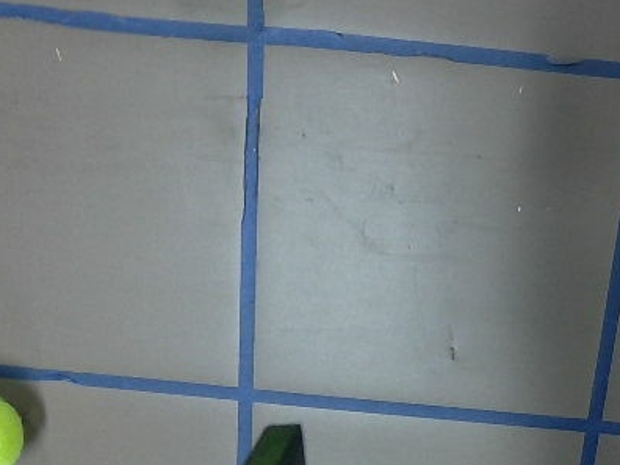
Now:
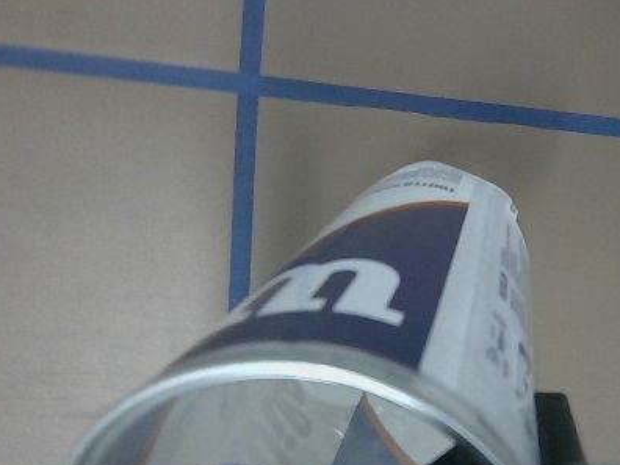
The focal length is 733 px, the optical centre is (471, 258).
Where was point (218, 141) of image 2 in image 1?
out of view
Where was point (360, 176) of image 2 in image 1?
out of view
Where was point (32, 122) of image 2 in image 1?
out of view
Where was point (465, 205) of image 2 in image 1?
out of view
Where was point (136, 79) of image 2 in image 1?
out of view
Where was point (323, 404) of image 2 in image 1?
out of view
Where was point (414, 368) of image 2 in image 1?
moved
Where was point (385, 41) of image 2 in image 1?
out of view
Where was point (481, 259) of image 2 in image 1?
out of view
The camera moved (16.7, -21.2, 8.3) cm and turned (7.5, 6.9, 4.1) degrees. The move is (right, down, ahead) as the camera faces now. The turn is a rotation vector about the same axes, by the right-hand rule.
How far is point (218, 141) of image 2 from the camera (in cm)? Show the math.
Same point in image 1: out of view, so can't triangulate
Depth by eye ≈ 35.0 cm
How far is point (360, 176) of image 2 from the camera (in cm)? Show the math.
Same point in image 1: out of view, so can't triangulate
Depth by eye ≈ 36.1 cm
